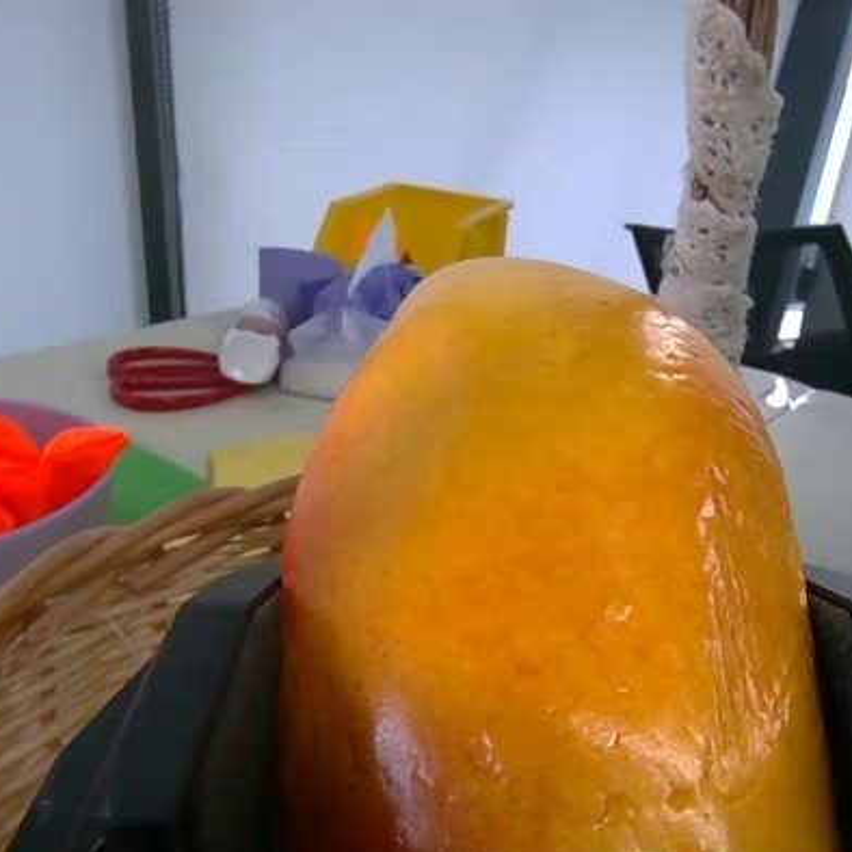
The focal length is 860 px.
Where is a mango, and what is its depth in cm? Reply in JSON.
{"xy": [561, 651], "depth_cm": 6.8}
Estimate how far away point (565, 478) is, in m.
0.075
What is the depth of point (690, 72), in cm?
16.1
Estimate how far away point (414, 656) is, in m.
0.070
